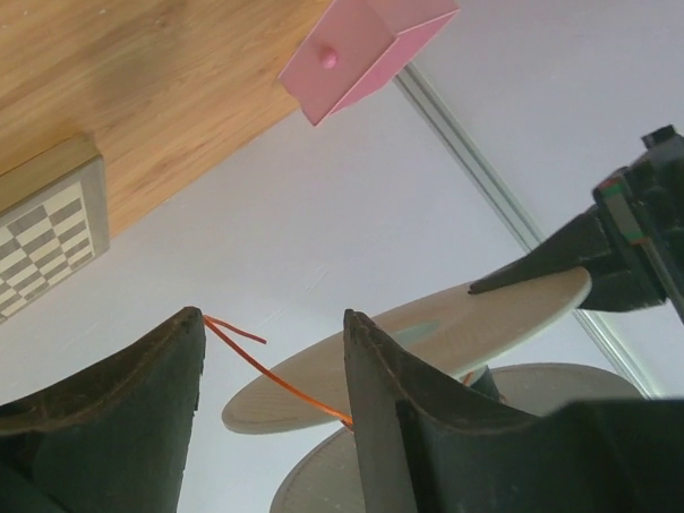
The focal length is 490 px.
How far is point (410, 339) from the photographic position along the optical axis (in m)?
0.23

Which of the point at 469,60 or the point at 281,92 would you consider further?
the point at 469,60

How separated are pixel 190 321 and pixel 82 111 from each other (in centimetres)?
27.8

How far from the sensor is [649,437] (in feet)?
0.11

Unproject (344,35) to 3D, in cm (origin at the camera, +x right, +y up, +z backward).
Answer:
(0.2, 22.8, -50.4)

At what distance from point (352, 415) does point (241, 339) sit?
608 mm

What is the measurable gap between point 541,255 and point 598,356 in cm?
74.3

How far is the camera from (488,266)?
870mm

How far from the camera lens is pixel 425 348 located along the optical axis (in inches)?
8.08

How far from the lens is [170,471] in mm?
101

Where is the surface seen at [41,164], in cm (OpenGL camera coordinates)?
(-21.9, 6.7, -33.2)

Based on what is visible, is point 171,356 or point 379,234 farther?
point 379,234

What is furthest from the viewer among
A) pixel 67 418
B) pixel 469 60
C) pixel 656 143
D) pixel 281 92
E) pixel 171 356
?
pixel 469 60

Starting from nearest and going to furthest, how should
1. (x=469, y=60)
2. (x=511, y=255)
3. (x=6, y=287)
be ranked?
(x=6, y=287)
(x=469, y=60)
(x=511, y=255)

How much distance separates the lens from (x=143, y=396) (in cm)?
8.5

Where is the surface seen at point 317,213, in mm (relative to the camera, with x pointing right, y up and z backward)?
(-41, 69, -778)

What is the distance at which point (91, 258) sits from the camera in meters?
0.57

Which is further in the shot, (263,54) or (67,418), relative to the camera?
(263,54)

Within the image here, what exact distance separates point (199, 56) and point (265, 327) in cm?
43.3

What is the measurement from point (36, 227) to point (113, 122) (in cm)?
10.6

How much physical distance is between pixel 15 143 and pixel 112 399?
0.994 feet

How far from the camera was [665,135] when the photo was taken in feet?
0.88

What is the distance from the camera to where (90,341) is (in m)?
0.64
